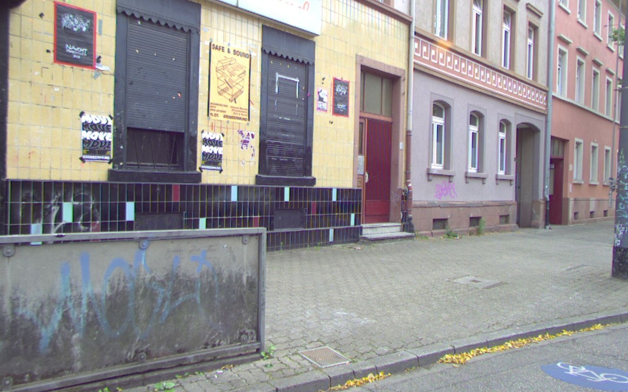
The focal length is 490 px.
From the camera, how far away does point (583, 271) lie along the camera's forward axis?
927 cm

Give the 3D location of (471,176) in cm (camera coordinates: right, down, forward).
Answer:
(449, -56, 1473)

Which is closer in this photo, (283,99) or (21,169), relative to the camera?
(21,169)

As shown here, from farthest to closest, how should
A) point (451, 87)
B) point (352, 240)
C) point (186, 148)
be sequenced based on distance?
point (451, 87) > point (352, 240) > point (186, 148)

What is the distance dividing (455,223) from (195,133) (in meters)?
8.84

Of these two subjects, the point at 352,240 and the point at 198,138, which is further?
the point at 352,240

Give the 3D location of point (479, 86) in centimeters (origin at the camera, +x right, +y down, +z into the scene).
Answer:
(476, -308, 1487)

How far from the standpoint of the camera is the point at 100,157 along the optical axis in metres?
6.36

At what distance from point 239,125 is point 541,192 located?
1488 centimetres

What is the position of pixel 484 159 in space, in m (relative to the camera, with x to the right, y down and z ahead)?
(5.13, -1.06, 15.60)

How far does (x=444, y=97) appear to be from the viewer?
1349 cm

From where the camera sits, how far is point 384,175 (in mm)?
11809

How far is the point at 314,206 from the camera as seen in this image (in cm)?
957

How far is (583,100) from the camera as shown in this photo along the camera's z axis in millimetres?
22475

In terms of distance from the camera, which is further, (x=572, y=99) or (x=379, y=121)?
(x=572, y=99)

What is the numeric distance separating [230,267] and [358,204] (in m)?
4.28

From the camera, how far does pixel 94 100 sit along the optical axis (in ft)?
20.7

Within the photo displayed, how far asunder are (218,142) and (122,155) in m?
1.68

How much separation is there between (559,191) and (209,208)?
1887 cm

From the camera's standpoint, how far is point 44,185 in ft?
18.9

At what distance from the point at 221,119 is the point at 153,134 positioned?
1.16 metres

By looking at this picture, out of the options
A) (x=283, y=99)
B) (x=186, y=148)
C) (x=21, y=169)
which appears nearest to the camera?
(x=21, y=169)

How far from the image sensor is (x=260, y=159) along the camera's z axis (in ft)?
28.5
